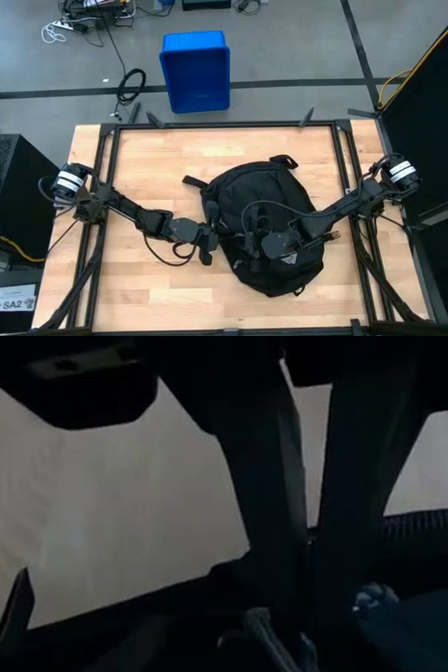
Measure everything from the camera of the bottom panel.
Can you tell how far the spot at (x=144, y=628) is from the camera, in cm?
9.9 centimeters
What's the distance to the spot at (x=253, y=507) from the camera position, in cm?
11.8 centimeters
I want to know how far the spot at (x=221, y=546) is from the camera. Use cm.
24.9 centimeters
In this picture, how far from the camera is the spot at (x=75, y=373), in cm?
15.1 centimeters
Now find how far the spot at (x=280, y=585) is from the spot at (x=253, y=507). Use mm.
19 millimeters
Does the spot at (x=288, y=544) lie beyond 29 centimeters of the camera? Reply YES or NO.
NO
